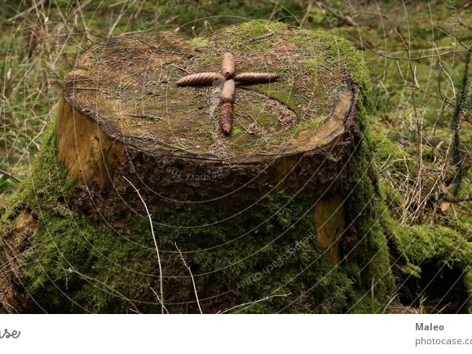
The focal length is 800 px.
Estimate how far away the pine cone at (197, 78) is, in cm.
309.6
